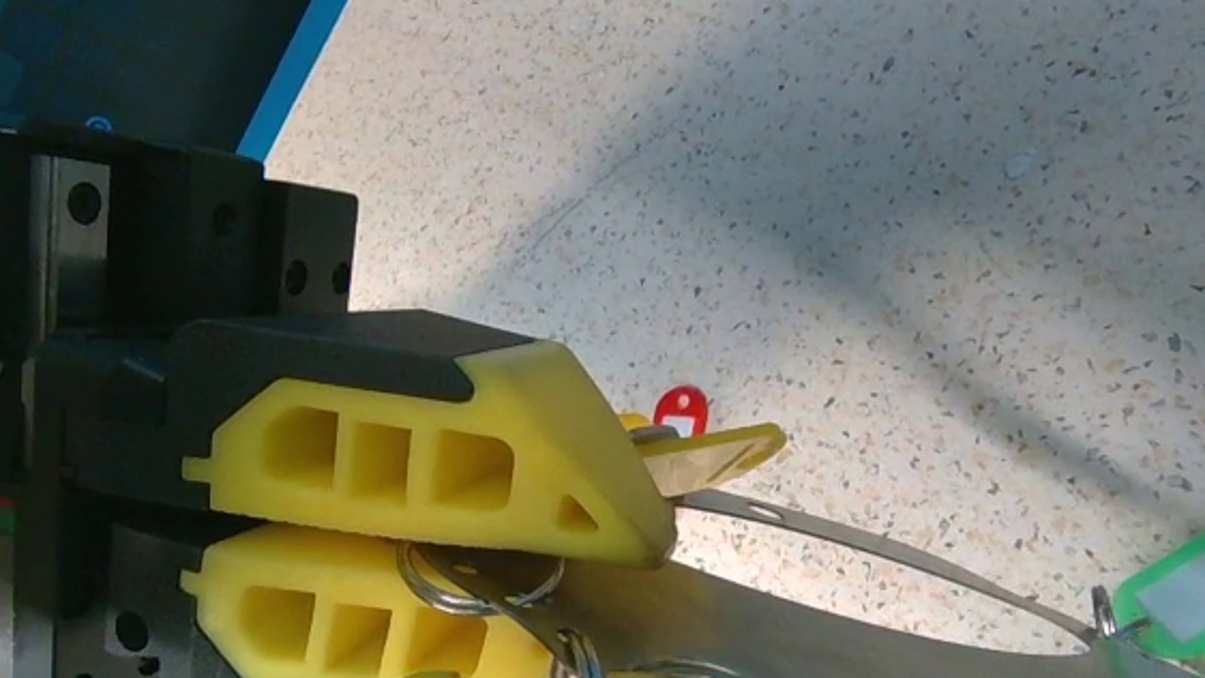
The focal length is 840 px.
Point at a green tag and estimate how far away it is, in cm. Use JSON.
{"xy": [1167, 597], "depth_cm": 21.8}
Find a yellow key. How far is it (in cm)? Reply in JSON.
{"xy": [723, 453], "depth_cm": 15.7}
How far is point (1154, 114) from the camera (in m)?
0.242
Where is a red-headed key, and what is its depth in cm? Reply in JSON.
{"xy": [680, 408], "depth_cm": 32.8}
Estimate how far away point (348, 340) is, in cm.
10.9
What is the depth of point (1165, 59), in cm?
24.4
